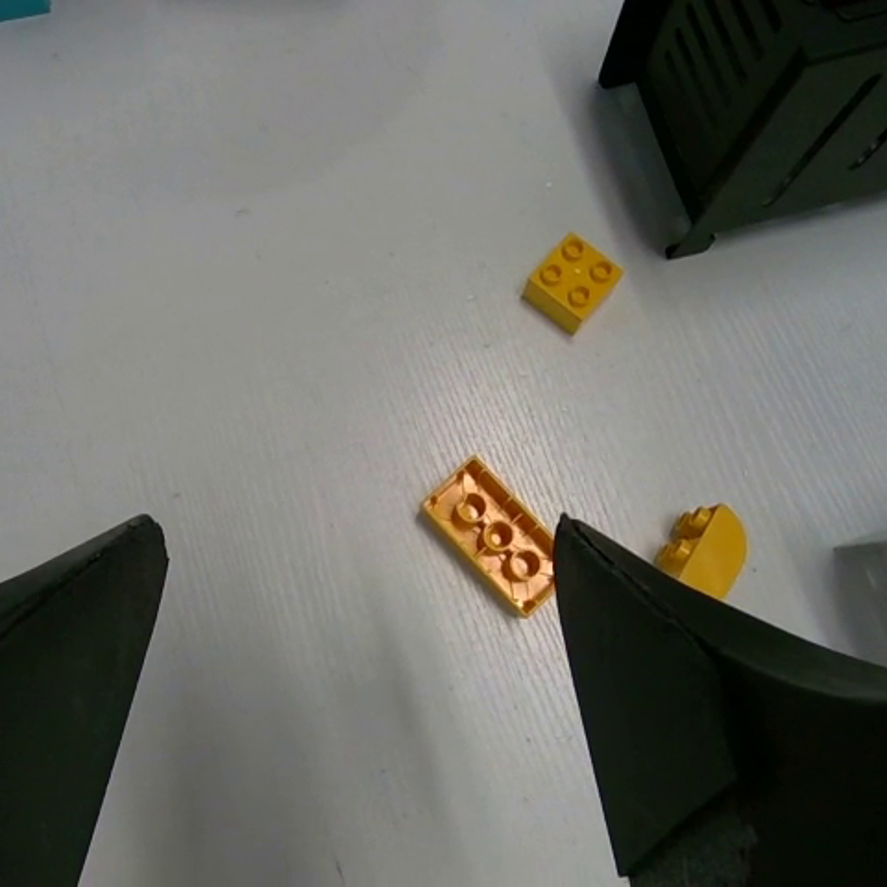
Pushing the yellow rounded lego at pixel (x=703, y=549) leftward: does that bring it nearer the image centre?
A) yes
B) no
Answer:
A) yes
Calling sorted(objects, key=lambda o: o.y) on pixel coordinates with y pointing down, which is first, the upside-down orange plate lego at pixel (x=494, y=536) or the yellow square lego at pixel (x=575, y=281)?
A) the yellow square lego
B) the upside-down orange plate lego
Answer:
A) the yellow square lego
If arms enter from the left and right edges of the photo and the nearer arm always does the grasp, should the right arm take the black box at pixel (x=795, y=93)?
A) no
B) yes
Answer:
B) yes
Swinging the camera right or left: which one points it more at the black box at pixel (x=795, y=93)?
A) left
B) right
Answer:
B) right
